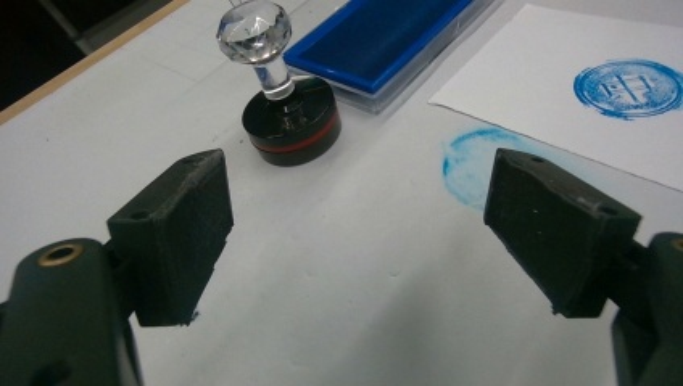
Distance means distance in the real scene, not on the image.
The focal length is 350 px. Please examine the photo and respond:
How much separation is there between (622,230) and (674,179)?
102 mm

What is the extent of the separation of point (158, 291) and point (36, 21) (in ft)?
5.674

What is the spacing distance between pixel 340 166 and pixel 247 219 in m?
0.055

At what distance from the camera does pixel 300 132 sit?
0.178 metres

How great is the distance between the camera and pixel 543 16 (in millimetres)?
217

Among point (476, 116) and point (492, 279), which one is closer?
point (492, 279)

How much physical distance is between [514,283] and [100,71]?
0.397m

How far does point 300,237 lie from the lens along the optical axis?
0.163 m

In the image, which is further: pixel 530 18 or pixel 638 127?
pixel 530 18

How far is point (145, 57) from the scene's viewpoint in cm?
33.4

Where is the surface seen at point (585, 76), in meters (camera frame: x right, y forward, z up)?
(0.127, 0.179, 0.060)

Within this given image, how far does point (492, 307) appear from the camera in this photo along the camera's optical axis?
12.4 cm

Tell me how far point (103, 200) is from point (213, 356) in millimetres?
138

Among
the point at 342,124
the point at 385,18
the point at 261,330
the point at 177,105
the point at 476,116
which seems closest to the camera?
the point at 261,330

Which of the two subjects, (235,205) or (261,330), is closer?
(261,330)

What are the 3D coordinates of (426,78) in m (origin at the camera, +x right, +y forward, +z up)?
(0.052, 0.209, 0.069)

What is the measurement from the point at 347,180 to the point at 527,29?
15.1 centimetres

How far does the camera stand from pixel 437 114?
0.619ft

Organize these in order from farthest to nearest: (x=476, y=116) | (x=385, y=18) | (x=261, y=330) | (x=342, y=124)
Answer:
(x=385, y=18) → (x=342, y=124) → (x=476, y=116) → (x=261, y=330)

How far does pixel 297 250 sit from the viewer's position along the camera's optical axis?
159 millimetres

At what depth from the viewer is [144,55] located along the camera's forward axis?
1.103 ft

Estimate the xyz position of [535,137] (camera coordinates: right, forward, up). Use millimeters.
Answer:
(92, 164, 26)

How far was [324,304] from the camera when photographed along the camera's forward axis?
0.140 m
